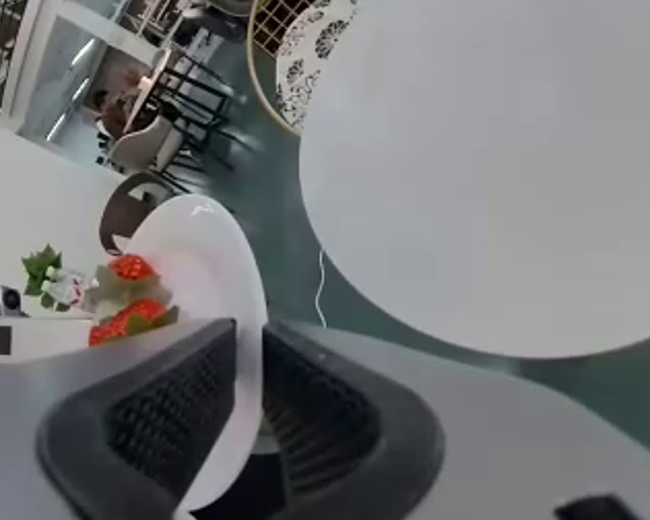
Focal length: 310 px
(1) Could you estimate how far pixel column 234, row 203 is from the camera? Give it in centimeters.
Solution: 190.4cm
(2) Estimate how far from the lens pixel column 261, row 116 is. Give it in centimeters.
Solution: 199.6cm
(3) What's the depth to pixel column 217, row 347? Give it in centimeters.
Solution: 10.4cm
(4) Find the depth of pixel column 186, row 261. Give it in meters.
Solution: 0.150m
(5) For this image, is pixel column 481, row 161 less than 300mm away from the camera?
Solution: yes
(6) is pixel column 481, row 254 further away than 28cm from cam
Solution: no
